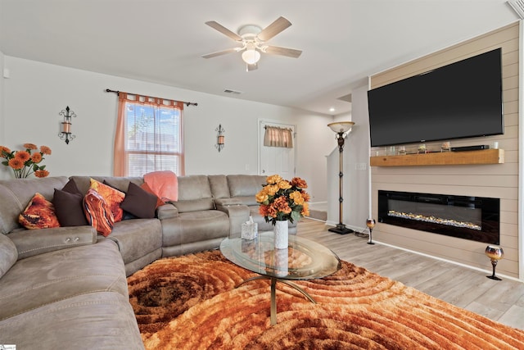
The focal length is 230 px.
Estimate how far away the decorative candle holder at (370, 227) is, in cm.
352.1
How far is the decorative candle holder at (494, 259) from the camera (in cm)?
234.8
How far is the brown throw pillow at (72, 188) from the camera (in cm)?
235.1
